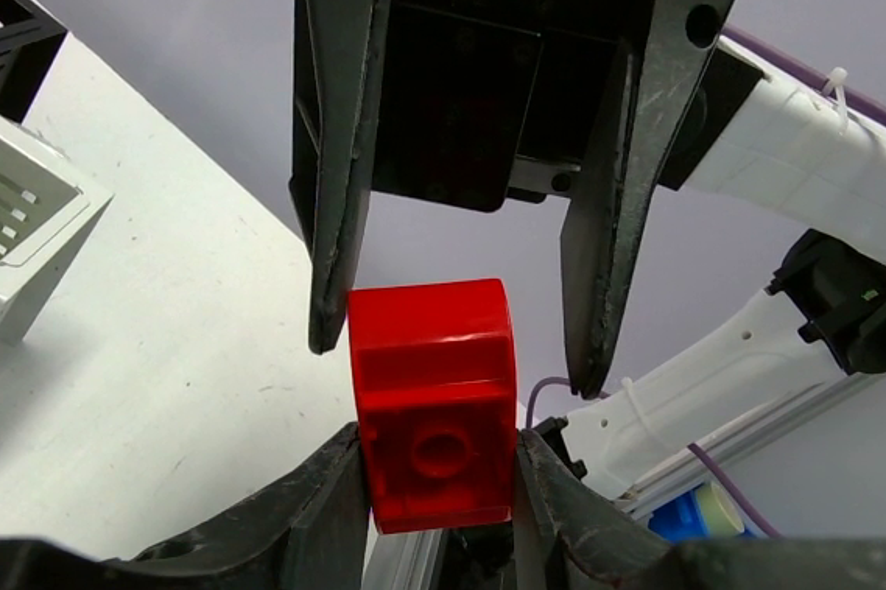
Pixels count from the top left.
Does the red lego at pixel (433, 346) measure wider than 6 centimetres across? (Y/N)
N

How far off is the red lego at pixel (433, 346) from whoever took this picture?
The depth is 11.9 centimetres.

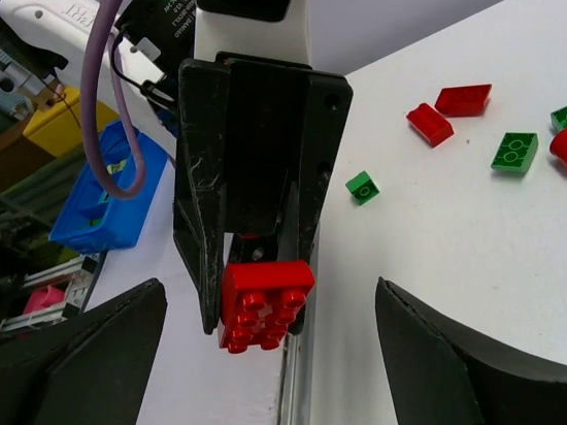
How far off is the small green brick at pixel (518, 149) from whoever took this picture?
The depth is 43.0 centimetres.

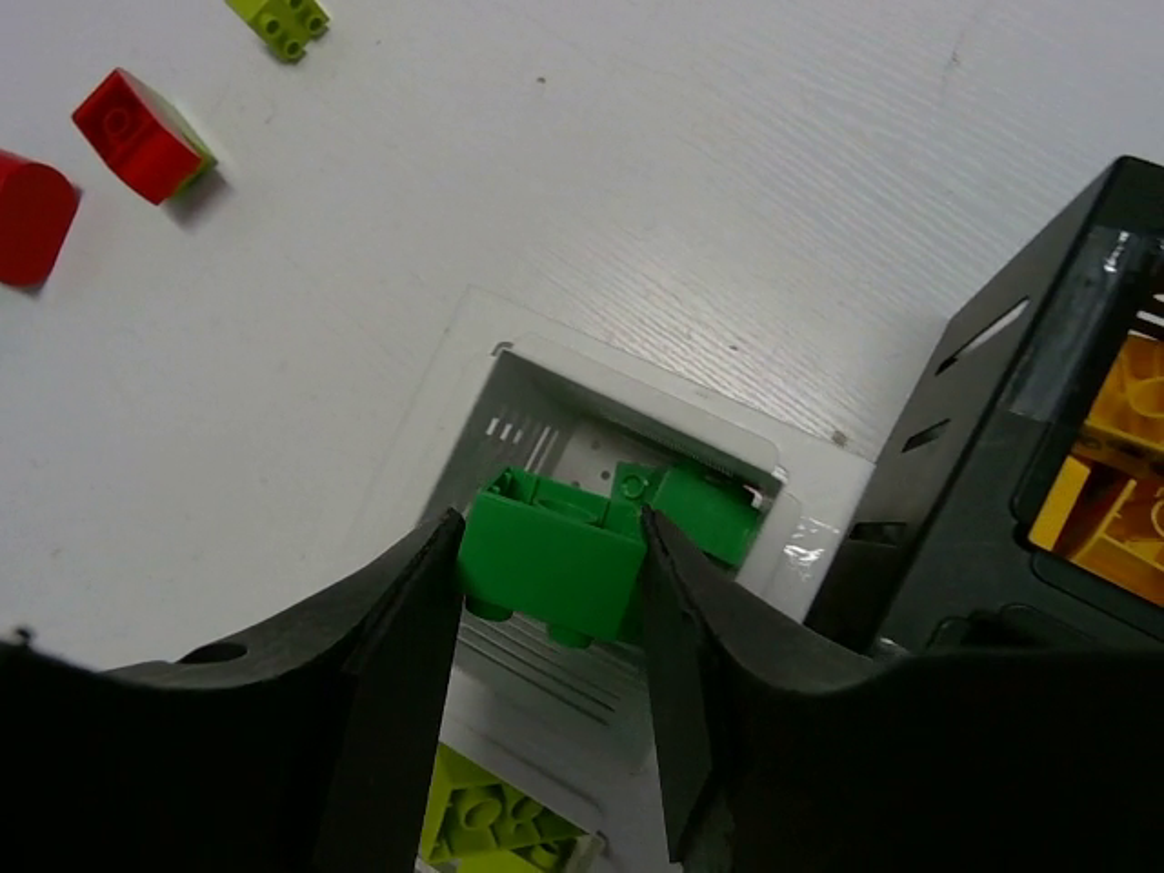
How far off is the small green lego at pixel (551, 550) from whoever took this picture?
The depth is 13.6 centimetres.

